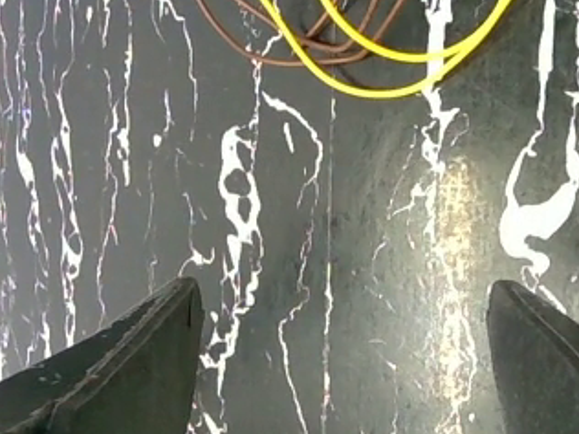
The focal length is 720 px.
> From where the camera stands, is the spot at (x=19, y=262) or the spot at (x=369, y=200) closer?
the spot at (x=369, y=200)
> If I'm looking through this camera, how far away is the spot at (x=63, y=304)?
around 16 inches
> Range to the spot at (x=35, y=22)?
around 17 inches
